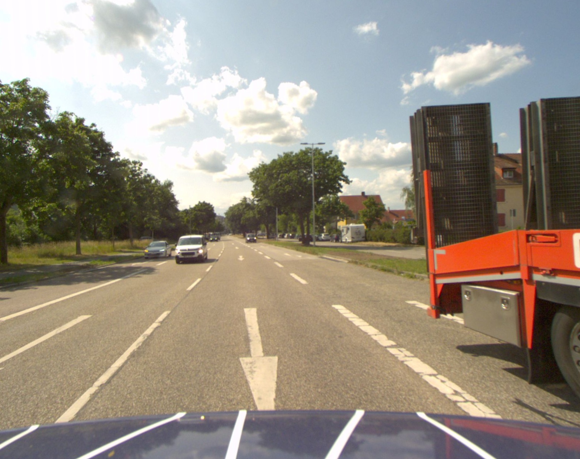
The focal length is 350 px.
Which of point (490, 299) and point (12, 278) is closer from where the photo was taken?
point (490, 299)

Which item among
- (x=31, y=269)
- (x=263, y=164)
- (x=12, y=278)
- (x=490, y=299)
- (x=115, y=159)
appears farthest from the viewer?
(x=263, y=164)

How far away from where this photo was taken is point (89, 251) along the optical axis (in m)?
32.7

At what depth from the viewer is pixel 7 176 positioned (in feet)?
59.1

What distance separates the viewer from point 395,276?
41.9 feet

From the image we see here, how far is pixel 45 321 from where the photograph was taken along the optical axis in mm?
6837

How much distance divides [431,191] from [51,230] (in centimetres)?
5418

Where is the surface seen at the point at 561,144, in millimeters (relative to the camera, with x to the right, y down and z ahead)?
(3406, -1074, 5001)

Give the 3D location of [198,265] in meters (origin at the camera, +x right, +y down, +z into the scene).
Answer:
(-5.57, 2.16, 20.12)

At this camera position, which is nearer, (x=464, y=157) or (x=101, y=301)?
(x=464, y=157)

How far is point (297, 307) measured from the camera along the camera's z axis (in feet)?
26.3

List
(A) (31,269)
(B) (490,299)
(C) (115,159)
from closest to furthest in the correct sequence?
(B) (490,299), (A) (31,269), (C) (115,159)

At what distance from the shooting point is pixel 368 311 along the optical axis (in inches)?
299

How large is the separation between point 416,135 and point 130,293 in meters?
9.37

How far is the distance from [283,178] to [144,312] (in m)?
29.8

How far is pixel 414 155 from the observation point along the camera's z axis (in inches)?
200

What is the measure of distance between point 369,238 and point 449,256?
48.3m

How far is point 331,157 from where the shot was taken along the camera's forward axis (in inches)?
1503

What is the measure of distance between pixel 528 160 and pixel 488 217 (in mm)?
1057

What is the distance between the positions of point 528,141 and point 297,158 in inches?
1251

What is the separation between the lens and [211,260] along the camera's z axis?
938 inches

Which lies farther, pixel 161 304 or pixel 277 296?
pixel 277 296

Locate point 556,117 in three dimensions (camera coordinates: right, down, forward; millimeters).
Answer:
(3331, -1416, 4975)
